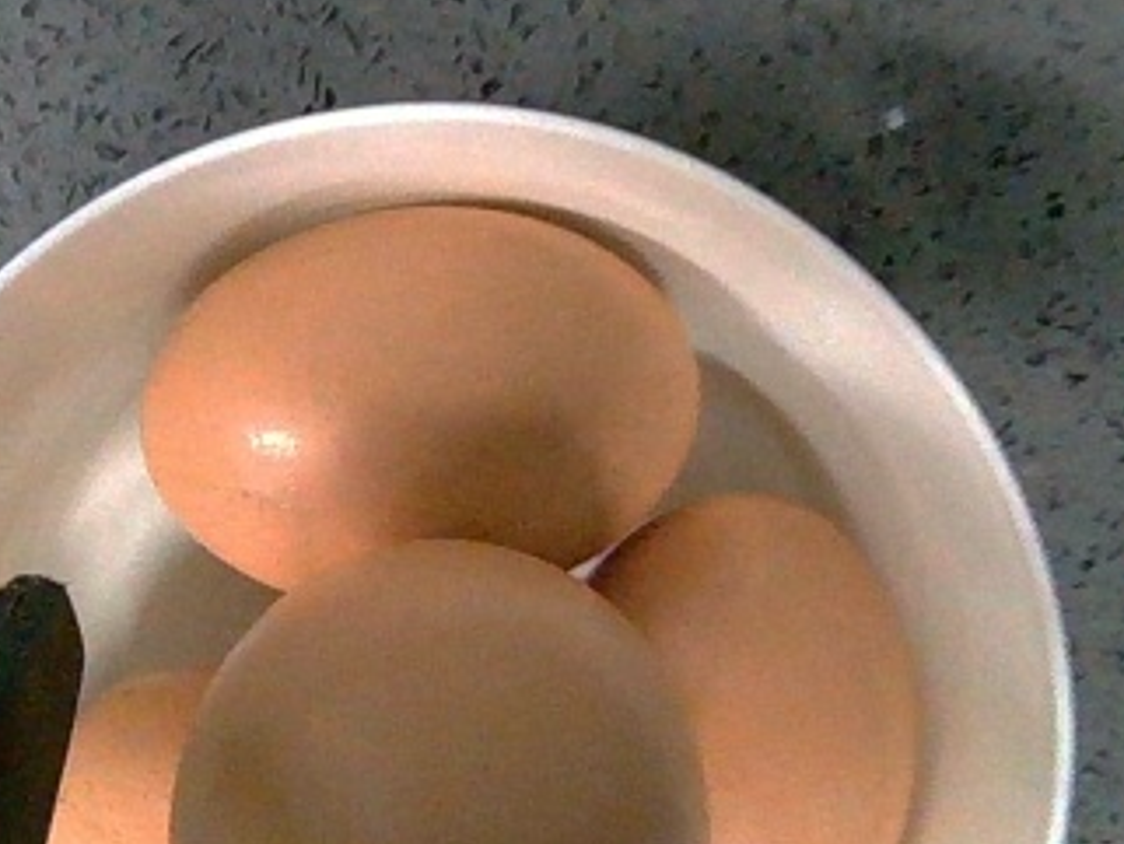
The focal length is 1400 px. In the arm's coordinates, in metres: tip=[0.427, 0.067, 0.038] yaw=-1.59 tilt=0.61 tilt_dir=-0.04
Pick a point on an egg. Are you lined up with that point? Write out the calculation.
Egg: pixel (414, 372)
Going straight down, the gripper lands at: (609, 615)
Offset right in the picture ≈ -0.016 m
Offset up in the picture ≈ 0.020 m
Picture right, in the arm's axes = (cos(yaw), sin(yaw)) = (cos(-1.59), sin(-1.59)) = (-0.019, -1.000)
Picture up, in the arm's axes = (-sin(yaw), cos(yaw)) = (1.000, -0.019)
Move = offset right × picture right + offset up × picture up = -0.016 × (-0.019, -1.000) + 0.020 × (1.000, -0.019) = (0.020, 0.016) m
New position = tip + move = (0.427, 0.067) + (0.020, 0.016) = (0.447, 0.083) m
Distance to move = √(0.020² + 0.016²) = 0.026 m
Lined up (within 0.02 m)? 0.026 ≥ 0.02, so no
